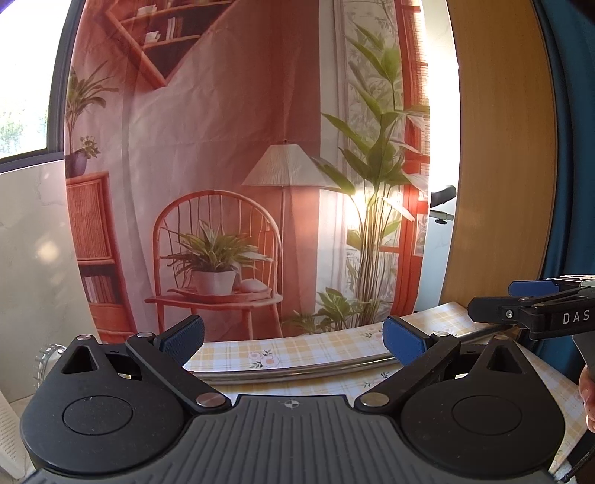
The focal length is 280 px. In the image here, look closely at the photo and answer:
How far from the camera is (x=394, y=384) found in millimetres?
66

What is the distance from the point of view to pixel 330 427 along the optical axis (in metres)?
0.05

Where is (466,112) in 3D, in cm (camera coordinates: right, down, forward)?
(49.9, -39.9, 61.1)

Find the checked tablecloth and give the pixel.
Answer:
(316,346)

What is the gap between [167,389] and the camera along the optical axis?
0.07 meters

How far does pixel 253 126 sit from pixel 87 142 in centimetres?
54.6

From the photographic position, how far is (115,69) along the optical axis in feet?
1.98

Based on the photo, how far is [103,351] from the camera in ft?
0.26

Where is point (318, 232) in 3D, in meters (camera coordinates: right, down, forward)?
(0.081, -0.061, 0.852)

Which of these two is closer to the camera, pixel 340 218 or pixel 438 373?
pixel 438 373

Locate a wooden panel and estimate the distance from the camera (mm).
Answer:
[498, 168], 592 mm

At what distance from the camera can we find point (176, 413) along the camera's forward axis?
0.05 m

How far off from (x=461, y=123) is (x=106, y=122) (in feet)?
3.49

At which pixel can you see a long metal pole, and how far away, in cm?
(297, 370), 48.6 cm

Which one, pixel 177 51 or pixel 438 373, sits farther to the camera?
pixel 177 51

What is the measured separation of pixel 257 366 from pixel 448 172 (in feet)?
3.11

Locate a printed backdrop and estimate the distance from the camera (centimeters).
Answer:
[241, 186], 77.9 centimeters

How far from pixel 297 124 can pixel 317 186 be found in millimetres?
193

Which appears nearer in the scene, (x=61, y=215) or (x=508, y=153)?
(x=508, y=153)

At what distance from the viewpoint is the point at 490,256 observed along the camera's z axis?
2.187ft

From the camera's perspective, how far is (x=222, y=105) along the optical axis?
698 mm
